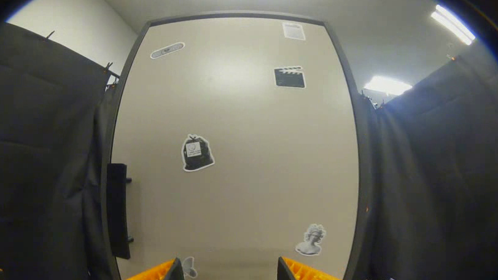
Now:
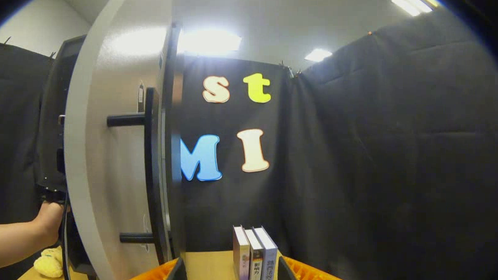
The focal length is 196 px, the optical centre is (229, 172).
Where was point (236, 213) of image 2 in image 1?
hidden
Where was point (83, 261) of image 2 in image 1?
hidden
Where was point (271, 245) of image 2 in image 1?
hidden
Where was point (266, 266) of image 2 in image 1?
out of view
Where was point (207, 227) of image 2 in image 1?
hidden
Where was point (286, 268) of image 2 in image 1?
on the gripper
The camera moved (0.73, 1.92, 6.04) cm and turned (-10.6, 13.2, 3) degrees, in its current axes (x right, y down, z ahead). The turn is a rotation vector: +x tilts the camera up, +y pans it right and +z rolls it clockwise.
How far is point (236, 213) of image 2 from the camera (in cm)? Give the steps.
In image 1: hidden, so can't triangulate
Depth ≈ 105.0 cm
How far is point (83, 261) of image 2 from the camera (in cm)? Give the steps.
In image 1: hidden, so can't triangulate
Depth ≈ 40.7 cm
